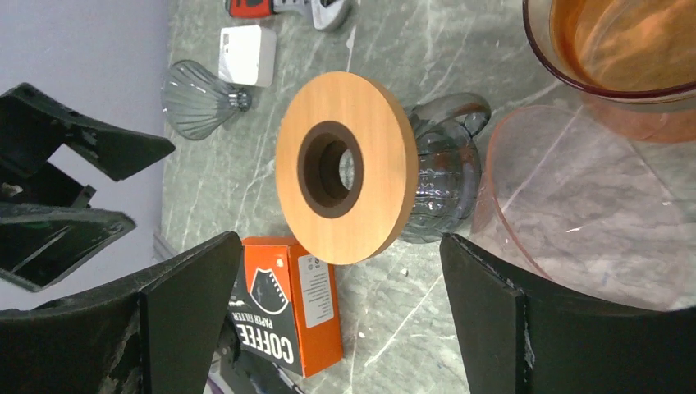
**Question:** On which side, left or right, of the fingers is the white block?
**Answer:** Left

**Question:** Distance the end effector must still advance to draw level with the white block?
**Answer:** 13.6 inches

